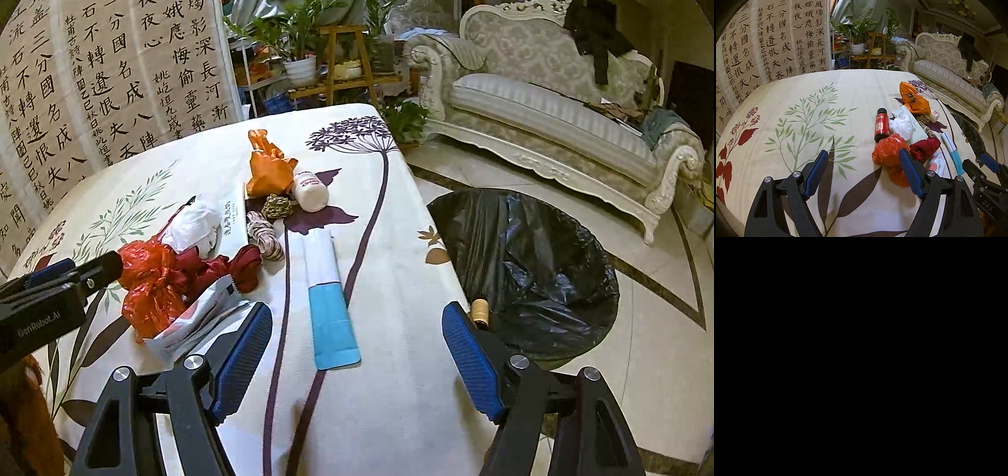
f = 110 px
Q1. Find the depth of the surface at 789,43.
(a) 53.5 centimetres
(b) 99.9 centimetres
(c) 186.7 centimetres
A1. (a)

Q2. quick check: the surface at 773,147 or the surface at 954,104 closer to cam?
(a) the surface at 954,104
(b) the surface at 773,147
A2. (b)

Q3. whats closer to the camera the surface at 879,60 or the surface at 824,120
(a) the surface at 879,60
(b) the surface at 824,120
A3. (b)

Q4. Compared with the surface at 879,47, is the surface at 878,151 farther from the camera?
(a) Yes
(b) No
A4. (b)

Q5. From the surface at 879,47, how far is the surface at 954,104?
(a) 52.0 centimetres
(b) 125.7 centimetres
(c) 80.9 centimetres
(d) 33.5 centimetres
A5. (b)

